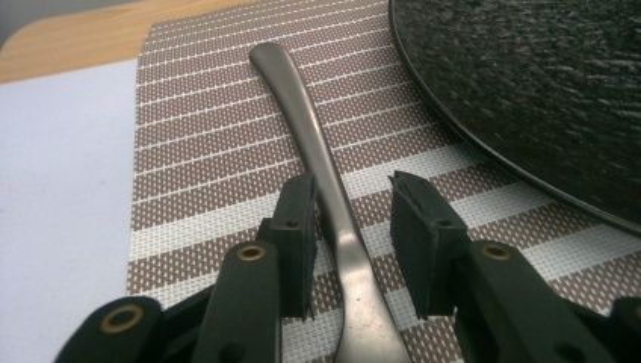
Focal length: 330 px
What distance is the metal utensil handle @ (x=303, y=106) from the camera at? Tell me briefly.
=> The distance between the lens and the metal utensil handle @ (x=303, y=106) is 5.3 in.
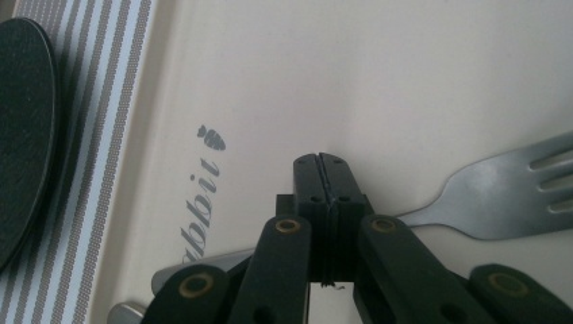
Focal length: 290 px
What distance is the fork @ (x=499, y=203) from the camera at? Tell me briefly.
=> The distance between the lens and the fork @ (x=499, y=203) is 3.3 in.
